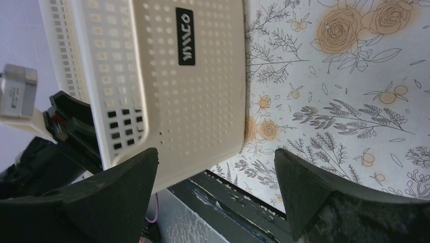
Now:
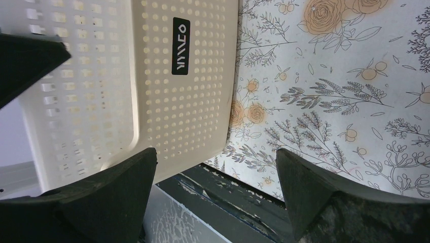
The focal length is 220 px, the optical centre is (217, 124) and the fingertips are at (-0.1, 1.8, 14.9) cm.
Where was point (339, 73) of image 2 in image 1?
[355, 95]
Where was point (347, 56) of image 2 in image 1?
[364, 77]
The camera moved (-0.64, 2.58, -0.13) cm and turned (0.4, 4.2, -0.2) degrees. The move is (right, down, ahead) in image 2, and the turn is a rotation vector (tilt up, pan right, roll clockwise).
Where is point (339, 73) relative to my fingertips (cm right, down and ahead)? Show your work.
Same point in image 1: (355, 95)
Lens distortion: small
Corrected for the turn = (355, 95) rotated by (-0.4, -4.2, 0.2) degrees = (333, 98)
Shift in y = 98 − 73 = 25 px
Pixels from centre = 98 − 124 = -26 px
Depth = (focal length × move down − pixels from centre × move ahead) ÷ shift = (220 × 2.58 − (-26) × (-0.13)) ÷ 25 = (567.6 − 3.38) ÷ 25 = 564.22 ÷ 25 = 22.6 cm
Right of the camera ≈ 12.7 cm
Down from the camera ≈ -5.2 cm
Offset = (right, down, depth) − fingertips = (12.7, -5.2, 22.6) − (-0.1, 1.8, 14.9) = (12.8, -7.0, 7.7) cm
If I closed now, would that point be between the fingertips? no
